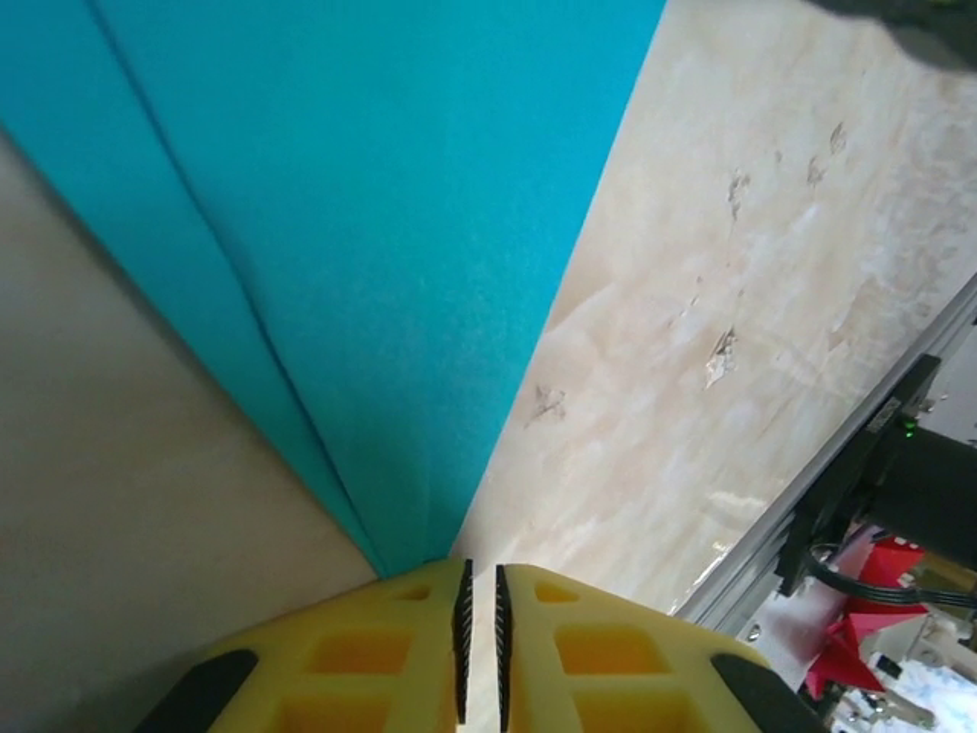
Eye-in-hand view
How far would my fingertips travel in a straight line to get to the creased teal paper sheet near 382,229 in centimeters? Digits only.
6.0

